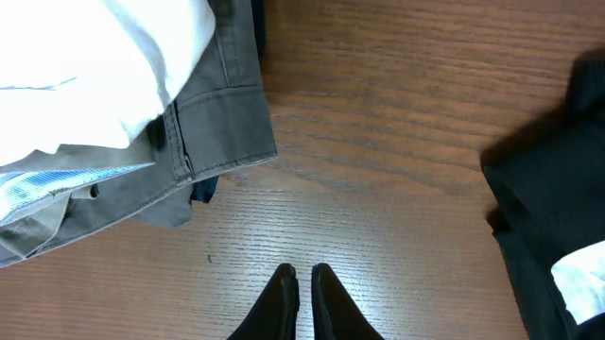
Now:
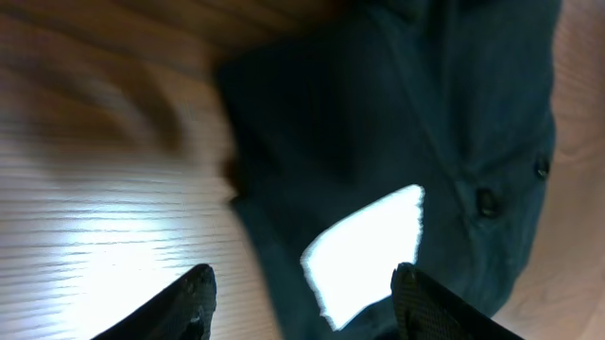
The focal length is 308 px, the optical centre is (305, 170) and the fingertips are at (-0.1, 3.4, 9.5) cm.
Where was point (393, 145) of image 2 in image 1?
out of view
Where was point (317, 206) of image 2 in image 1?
[560, 239]
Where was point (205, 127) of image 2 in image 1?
[476, 193]
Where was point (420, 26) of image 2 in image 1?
out of view
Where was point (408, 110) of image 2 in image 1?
out of view
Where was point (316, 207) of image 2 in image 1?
[560, 239]
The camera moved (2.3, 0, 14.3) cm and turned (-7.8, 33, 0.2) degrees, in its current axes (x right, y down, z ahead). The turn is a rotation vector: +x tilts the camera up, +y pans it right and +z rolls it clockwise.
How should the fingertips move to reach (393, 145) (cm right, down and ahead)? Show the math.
Same point in image 1: out of view, so can't triangulate
Estimated depth ≈ 14.4 cm
Right of the camera = (x - centre x) · depth / focal length = (393 - 305) · 14.4 / 308 = 4.1 cm
Down from the camera = (y - centre y) · depth / focal length = (145 - 170) · 14.4 / 308 = -1.2 cm
Offset = (right, down, depth) - fingertips = (4.1, -1.2, 14.4) - (-0.1, 3.4, 9.5) = (4.2, -4.6, 4.9) cm
Would closing now pinch that exact spot? no
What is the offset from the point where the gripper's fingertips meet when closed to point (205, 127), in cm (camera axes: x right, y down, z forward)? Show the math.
Same point in image 1: (476, 193)
Lens distortion: small
Corrected for the turn = (476, 193) rotated by (7.8, -33, -0.2) degrees = (283, 149)
Shift in x = 283 - 205 = 78 px
Pixels from centre = 283 - 305 = -22 px
Depth = (focal length · move right - pixels from centre · move ahead) / shift = (308 · 2.3 - (-22) · 14.3) / 78 = (708.4 - (-314.6)) / 78 = 1023 / 78 = 13.1 cm
Right of the camera = (x - centre x) · depth / focal length = (205 - 305) · 13.1 / 308 = -4.3 cm
Down from the camera = (y - centre y) · depth / focal length = (127 - 170) · 13.1 / 308 = -1.8 cm
Offset = (right, down, depth) - fingertips = (-4.3, -1.8, 13.1) - (-0.1, 3.4, 9.5) = (-4.2, -5.2, 3.6) cm
Would closing now pinch that exact spot? no
